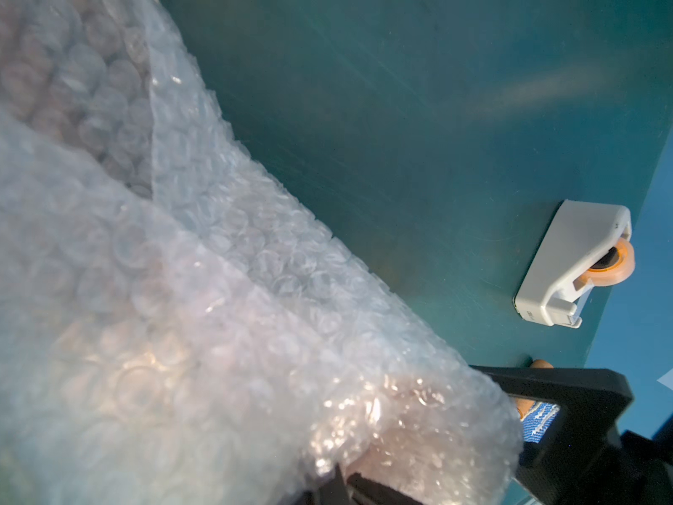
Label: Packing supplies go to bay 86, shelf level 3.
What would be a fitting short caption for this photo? Packing supplies on a green surface
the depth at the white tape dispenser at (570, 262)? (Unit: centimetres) The depth is 27.4 cm.
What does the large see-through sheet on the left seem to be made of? It seems to be made of clear plastic with air-filled bubbles.
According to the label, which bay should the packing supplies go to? The packing supplies should go to bay 86.
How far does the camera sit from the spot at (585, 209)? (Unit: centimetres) Depth: 28.7 cm.
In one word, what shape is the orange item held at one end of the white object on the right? Round
